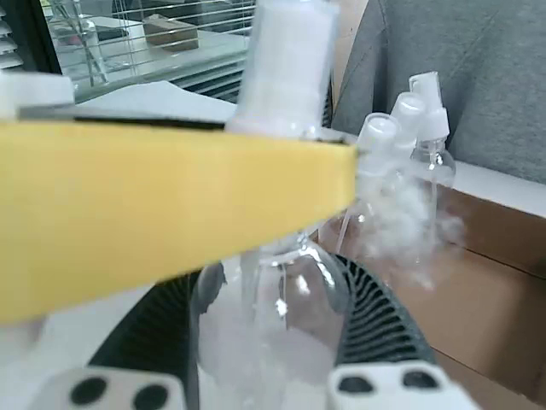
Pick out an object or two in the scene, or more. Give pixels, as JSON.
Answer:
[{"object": "clear bottle", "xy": [281, 283]}]

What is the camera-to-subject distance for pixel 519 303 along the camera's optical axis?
0.267m

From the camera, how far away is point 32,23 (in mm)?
544

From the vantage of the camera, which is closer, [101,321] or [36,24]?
[101,321]

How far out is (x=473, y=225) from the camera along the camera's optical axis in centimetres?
29.8

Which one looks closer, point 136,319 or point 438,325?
point 136,319

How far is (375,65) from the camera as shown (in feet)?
1.494

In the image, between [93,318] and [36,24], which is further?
[36,24]

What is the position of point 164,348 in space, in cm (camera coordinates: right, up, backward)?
(-2.5, -3.0, -8.2)

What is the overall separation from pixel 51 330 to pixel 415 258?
0.882 feet

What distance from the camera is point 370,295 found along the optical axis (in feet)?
0.328

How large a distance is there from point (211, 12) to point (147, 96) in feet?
1.144

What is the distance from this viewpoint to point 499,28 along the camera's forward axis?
368 millimetres

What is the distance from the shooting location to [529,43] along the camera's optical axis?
1.181ft

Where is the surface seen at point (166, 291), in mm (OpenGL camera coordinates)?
(-30, -22, -100)

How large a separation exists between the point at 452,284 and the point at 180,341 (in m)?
0.248

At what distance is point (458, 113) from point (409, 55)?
8.1 centimetres

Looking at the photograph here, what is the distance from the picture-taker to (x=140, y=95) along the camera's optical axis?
0.651m
